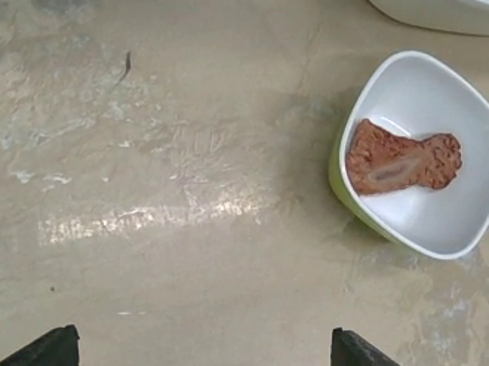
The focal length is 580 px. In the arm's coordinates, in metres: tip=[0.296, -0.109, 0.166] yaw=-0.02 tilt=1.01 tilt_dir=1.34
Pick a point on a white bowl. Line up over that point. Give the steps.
White bowl: pixel (414, 97)
Spot straight below the gripper: (118, 328)
Gap right in the picture ~ 0.163 m
Gap up in the picture ~ 0.134 m
Picture right, in the arm's axes = (cos(yaw), sin(yaw)) = (cos(-0.02), sin(-0.02)) = (1.000, -0.020)
Picture up, in the arm's axes = (-sin(yaw), cos(yaw)) = (0.020, 1.000)
Move = gap right * picture right + gap up * picture up = 0.163 * (1.000, -0.020) + 0.134 * (0.020, 1.000) = (0.166, 0.131) m
Goal = tip + move = (0.296, -0.109) + (0.166, 0.131) = (0.462, 0.022) m
Length of the move = sqrt(0.166**2 + 0.131**2) = 0.211 m
Lined up already (within 0.02 m)? 0.211 >= 0.02, so no
